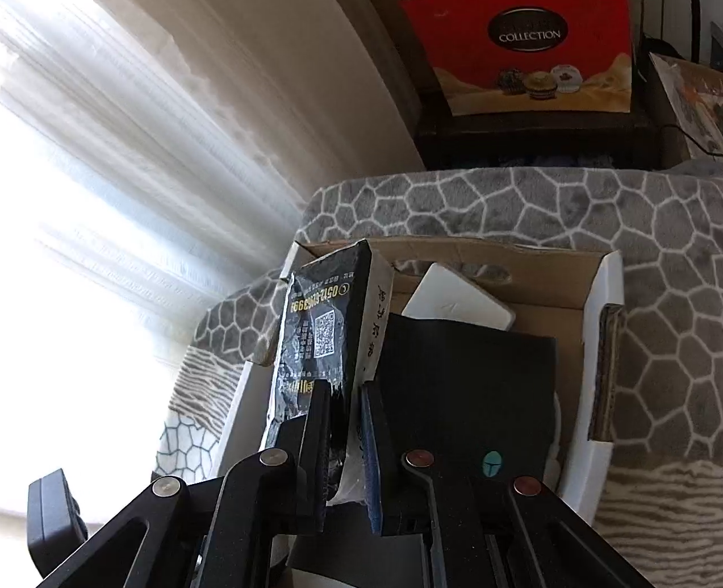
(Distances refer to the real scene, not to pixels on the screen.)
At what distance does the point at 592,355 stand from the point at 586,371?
0.01 metres

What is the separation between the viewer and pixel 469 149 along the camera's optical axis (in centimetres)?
54.2

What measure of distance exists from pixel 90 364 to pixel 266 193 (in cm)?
29.9

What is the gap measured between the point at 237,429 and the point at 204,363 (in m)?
0.23

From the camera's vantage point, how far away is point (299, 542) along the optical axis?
0.439 feet

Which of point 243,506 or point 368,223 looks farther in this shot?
point 368,223

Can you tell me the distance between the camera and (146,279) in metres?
0.35

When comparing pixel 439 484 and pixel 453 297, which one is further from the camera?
pixel 453 297

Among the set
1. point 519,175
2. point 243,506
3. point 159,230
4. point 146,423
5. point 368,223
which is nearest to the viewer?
point 243,506

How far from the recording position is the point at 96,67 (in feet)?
0.57

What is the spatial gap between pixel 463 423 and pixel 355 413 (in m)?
0.06

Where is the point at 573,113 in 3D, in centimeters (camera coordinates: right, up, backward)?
(34.8, 29.3, -43.6)

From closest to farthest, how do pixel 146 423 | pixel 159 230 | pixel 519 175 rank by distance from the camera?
pixel 519 175 → pixel 159 230 → pixel 146 423

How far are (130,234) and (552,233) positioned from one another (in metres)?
0.40

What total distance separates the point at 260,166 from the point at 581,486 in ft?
1.09

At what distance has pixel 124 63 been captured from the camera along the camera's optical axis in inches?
7.21

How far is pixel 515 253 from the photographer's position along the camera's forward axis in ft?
0.49

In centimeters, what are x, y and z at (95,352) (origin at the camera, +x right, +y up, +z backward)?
(-32.2, -7.1, -33.0)

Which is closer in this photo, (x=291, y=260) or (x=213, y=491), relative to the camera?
(x=213, y=491)

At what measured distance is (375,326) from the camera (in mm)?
134

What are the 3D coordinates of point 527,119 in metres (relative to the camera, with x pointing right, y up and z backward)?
(0.273, 0.283, -0.472)

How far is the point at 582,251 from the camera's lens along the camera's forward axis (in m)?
0.13

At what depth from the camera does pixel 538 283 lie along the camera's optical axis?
165mm
